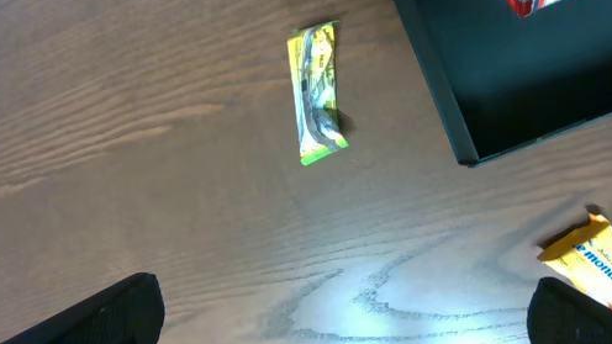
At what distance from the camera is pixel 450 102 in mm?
285

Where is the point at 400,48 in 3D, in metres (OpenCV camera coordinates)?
(0.085, -0.111, 0.351)

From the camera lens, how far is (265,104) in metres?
0.386

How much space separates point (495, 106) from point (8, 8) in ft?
1.711

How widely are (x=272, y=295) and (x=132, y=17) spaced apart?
31.4cm

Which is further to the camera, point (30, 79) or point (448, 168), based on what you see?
point (30, 79)

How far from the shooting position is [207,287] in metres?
0.408

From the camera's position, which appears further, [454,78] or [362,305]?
[362,305]

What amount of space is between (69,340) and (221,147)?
335mm

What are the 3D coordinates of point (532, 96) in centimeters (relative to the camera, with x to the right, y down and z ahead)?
(19.2, -6.4, 32.1)

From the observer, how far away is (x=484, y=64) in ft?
1.084

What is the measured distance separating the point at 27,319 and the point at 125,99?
0.864 feet

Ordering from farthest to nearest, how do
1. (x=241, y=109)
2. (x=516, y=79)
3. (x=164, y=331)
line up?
(x=164, y=331) > (x=241, y=109) > (x=516, y=79)

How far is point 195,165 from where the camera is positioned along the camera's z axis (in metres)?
0.407

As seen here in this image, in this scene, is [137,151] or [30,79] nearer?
[137,151]

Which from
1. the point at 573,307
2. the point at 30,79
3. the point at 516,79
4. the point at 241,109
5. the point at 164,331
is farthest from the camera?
the point at 30,79

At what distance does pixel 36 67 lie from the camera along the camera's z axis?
45.3 cm

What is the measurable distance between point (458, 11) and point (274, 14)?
170 millimetres

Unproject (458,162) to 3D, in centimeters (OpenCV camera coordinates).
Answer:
(13.2, -0.9, 33.7)

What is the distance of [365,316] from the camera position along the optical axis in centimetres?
36.8

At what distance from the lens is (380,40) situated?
356mm

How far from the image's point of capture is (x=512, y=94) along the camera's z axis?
0.325 metres

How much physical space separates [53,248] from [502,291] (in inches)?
17.84
